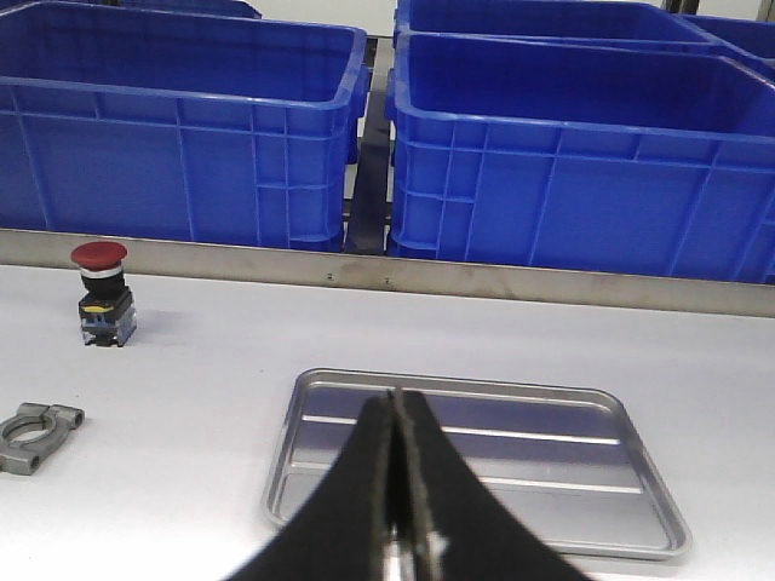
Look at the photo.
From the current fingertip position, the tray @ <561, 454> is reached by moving 0.111 m right, 0.175 m down and 0.229 m forward.
